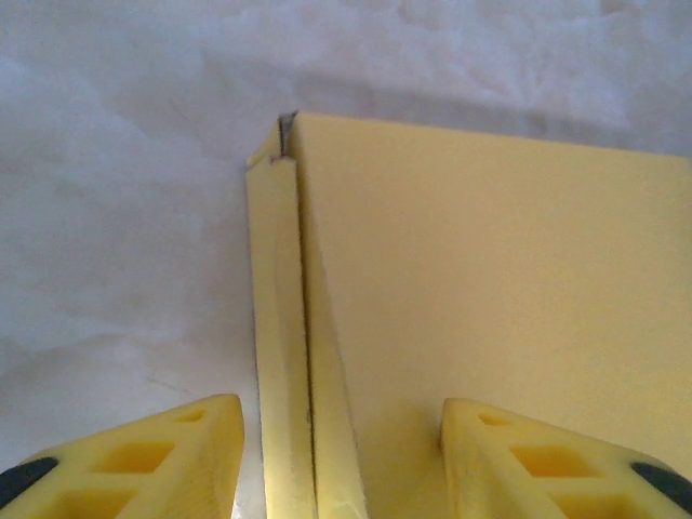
Prompt: The surface at 297,411 vs the surface at 586,193: is the first one farther from the camera? Return a boolean.
Response: False

Prompt: What's the 3D distance the surface at 586,193 to the surface at 297,411?
Response: As the crow flies, the surface at 586,193 to the surface at 297,411 is 121 mm.

Prompt: Let me know the depth of the surface at 37,409.
Response: The depth of the surface at 37,409 is 105 mm.

